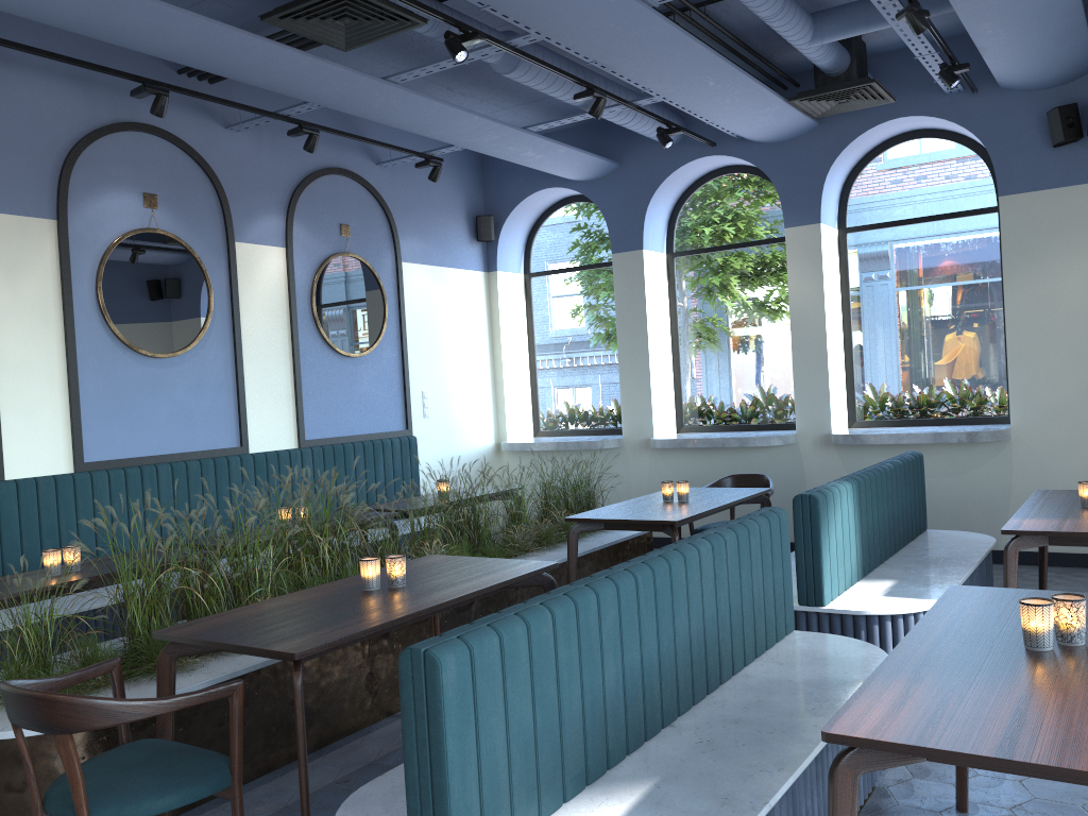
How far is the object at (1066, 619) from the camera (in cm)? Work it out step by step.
Edge pixels: (1068, 593), (1068, 645)
Physical size ≈ 13.4 cm
Size in the image = 645 - 593 = 52 px
Focal length ≈ 940 px
Distance from the camera = focal length * physical size / size in the image = 940 * 13.4 / 52 = 242.2 cm
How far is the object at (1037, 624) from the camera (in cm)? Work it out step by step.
Edge pixels: (1035, 597), (1038, 651)
Physical size ≈ 13.5 cm
Size in the image = sqrt((1038 - 1035)^2 + (651 - 597)^2) = 54 px
Distance from the camera = focal length * physical size / size in the image = 940 * 13.5 / 54 = 235.0 cm
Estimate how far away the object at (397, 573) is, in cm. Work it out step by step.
Edge pixels: (395, 554), (395, 588)
Physical size ≈ 13.3 cm
Size in the image = 588 - 554 = 34 px
Distance from the camera = focal length * physical size / size in the image = 940 * 13.3 / 34 = 367.7 cm
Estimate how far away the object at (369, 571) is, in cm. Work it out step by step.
Edge pixels: (368, 556), (372, 591)
Physical size ≈ 13.4 cm
Size in the image = sqrt((372 - 368)^2 + (591 - 556)^2) = 35 px
Distance from the camera = focal length * physical size / size in the image = 940 * 13.4 / 35 = 359.9 cm
